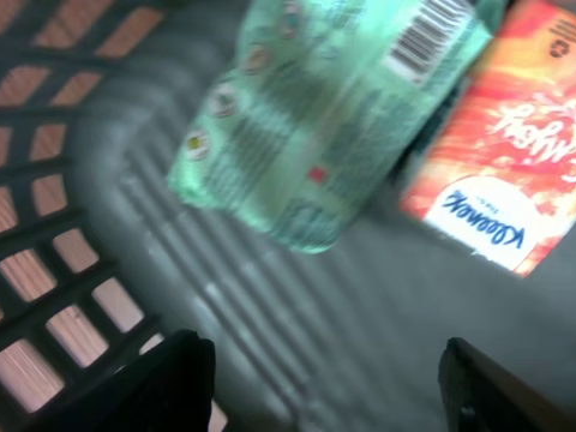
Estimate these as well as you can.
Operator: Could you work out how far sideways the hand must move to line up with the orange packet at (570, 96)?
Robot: 7.4 cm right, approximately.
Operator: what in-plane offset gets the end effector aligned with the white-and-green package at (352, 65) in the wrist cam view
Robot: Approximately 1.0 cm right and 6.1 cm up.
